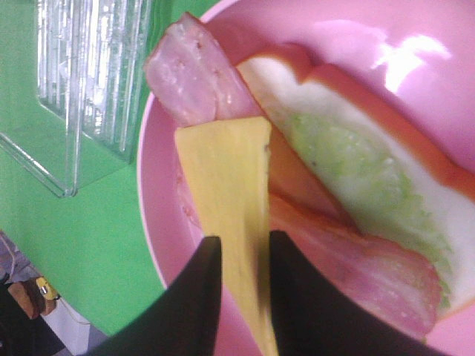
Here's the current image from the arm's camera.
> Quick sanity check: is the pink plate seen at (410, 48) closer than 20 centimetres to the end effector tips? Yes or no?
Yes
